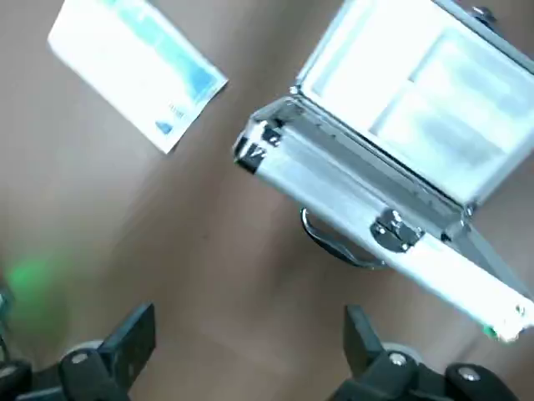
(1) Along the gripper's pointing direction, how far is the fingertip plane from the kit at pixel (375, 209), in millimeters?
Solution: 70 millimeters
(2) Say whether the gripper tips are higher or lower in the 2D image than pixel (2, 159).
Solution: lower
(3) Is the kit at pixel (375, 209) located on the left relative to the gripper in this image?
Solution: no
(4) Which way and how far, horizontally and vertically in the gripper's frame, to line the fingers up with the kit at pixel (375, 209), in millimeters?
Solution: right: 80 millimeters, up: 40 millimeters
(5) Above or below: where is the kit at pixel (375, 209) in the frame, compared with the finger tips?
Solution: above
